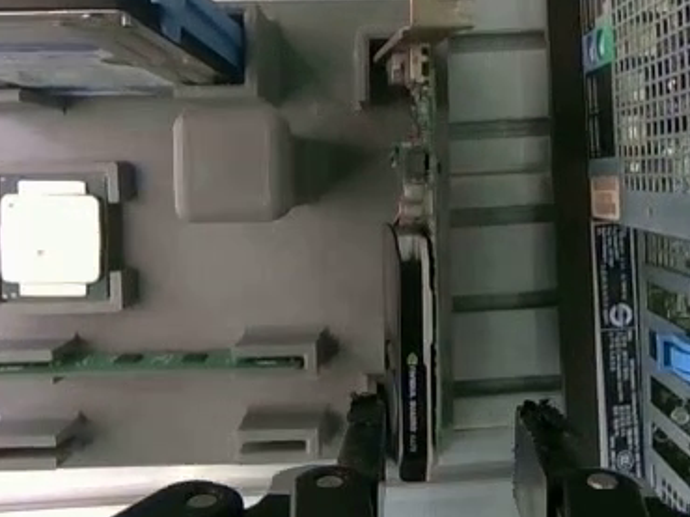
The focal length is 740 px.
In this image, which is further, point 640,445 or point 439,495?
point 439,495

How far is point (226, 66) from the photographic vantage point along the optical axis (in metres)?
0.276

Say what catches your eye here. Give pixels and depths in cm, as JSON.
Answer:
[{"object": "card", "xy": [413, 303], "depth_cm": 25.8}]

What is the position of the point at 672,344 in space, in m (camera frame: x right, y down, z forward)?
(0.097, 0.026, 0.211)

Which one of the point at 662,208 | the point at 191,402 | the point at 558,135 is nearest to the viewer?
the point at 662,208

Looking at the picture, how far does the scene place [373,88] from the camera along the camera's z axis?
301 mm

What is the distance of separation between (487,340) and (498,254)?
40 millimetres

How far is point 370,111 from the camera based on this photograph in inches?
12.89

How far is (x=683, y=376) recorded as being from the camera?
8.07 inches

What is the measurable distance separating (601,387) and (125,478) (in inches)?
8.72

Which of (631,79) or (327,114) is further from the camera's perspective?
(327,114)

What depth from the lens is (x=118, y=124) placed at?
331 mm

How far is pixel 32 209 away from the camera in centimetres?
32.3

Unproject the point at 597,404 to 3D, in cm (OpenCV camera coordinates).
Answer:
(11.3, 6.5, 32.3)

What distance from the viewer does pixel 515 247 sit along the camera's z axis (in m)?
0.334

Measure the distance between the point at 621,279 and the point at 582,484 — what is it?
228mm

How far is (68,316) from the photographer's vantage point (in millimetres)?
342

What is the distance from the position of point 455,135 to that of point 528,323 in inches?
3.67
